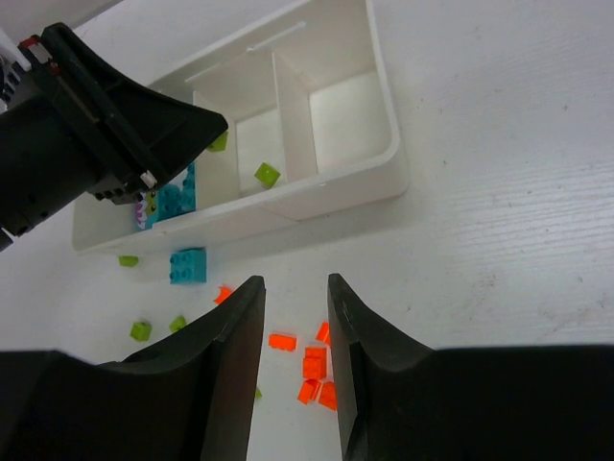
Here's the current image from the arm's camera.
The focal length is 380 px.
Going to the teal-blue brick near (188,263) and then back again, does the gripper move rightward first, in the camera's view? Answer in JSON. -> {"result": "no"}
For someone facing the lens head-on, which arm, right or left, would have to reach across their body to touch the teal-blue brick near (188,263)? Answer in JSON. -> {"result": "left"}
